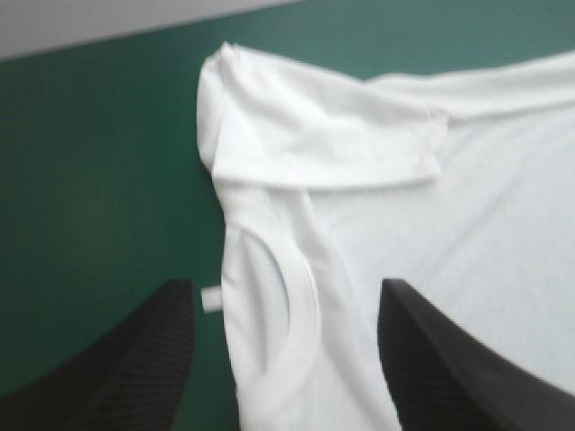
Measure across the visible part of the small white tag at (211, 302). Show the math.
True size ≈ 1.9 cm
Opposite edges: (210, 286), (213, 312)
Apparent size = √((213 - 210)² + (312 - 286)²) = 26 px
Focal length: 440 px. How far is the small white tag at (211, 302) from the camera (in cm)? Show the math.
Depth = focal length × true size / apparent size = 440 × 1.9 / 26 = 32.2 cm
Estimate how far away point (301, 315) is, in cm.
32.7
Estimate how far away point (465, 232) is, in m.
0.340
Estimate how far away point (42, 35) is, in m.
0.489
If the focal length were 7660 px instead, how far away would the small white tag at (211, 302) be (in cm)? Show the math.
Depth = focal length × true size / apparent size = 7660 × 1.9 / 26 = 559.8 cm
